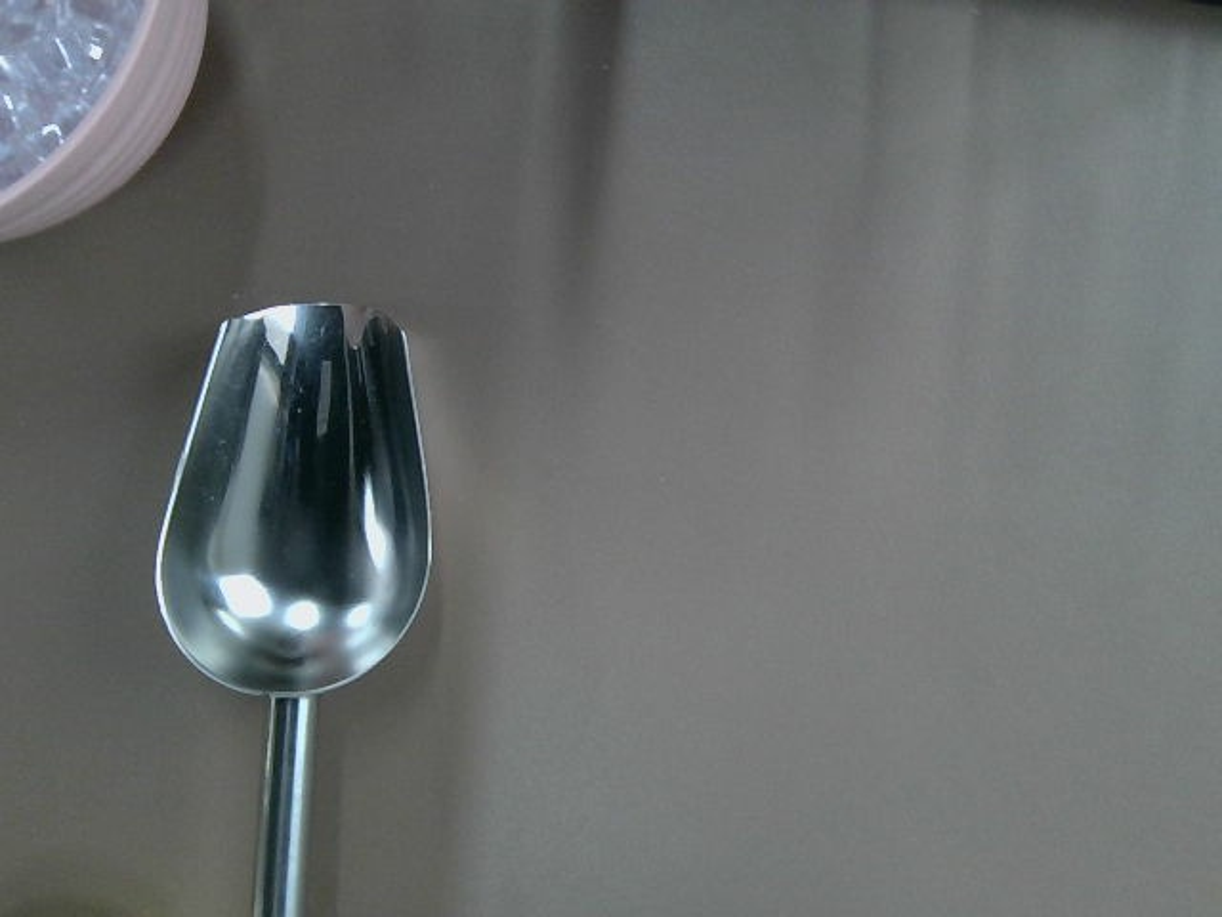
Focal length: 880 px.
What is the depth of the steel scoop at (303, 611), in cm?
31.5
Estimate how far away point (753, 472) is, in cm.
36.0
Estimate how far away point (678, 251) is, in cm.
35.6
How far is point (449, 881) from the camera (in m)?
0.363
